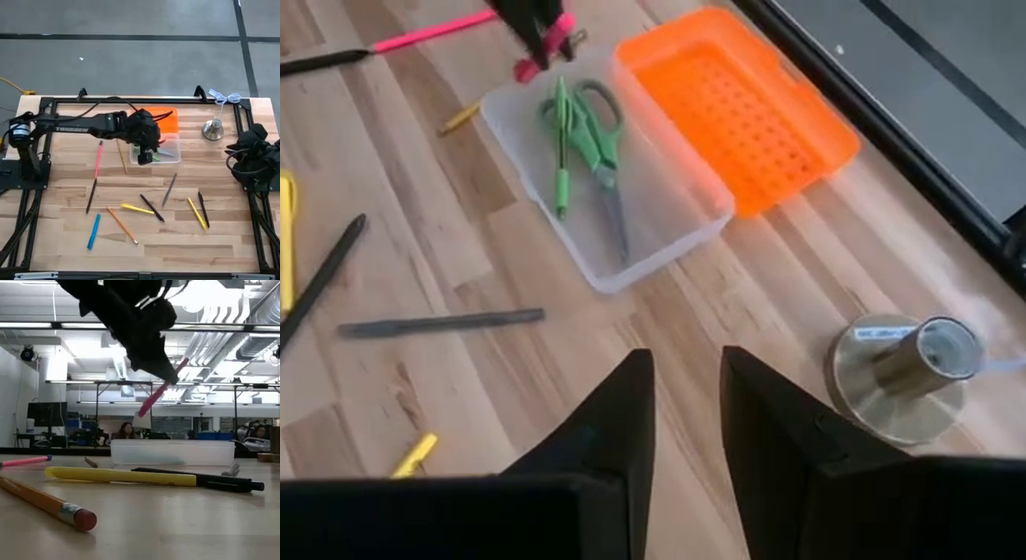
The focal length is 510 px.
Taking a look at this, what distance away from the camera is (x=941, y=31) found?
180.8cm

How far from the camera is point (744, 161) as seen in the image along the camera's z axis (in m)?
0.454

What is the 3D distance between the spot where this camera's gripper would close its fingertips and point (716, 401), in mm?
268

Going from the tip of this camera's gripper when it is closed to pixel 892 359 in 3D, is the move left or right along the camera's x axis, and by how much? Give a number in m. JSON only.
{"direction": "right", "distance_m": 0.155}

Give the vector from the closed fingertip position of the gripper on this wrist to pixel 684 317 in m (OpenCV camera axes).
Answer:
(0.018, 0.011, 0.283)

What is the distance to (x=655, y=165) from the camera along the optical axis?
447 mm

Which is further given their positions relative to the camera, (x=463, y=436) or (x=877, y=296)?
(x=877, y=296)

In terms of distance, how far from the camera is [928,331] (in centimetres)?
31.6

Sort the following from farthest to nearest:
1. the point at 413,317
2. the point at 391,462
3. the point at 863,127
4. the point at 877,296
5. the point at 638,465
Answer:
1. the point at 863,127
2. the point at 877,296
3. the point at 413,317
4. the point at 391,462
5. the point at 638,465

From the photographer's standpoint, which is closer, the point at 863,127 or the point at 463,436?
the point at 463,436

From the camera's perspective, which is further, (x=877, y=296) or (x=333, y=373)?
(x=877, y=296)

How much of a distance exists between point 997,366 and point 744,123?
0.947ft

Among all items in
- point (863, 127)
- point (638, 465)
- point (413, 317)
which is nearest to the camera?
point (638, 465)

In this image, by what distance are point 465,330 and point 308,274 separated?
0.452ft

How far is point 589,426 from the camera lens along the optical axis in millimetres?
68

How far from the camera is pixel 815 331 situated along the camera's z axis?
39.5 cm

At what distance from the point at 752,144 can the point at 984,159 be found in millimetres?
1497

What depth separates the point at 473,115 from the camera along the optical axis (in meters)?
0.465

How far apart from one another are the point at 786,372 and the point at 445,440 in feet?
0.815

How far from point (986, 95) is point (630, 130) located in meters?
1.743

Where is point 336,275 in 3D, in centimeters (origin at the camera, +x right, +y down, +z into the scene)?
(-25.0, -0.3, 38.5)

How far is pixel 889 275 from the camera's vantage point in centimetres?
42.2

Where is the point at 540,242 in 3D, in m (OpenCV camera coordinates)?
(-0.093, -0.031, 0.412)

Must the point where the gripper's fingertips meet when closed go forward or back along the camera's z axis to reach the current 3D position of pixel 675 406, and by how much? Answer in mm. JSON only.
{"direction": "forward", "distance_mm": 252}

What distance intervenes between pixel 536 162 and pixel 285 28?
318mm

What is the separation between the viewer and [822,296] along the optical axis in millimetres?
409

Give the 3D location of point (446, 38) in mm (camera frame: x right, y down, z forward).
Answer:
(-212, -249, 507)
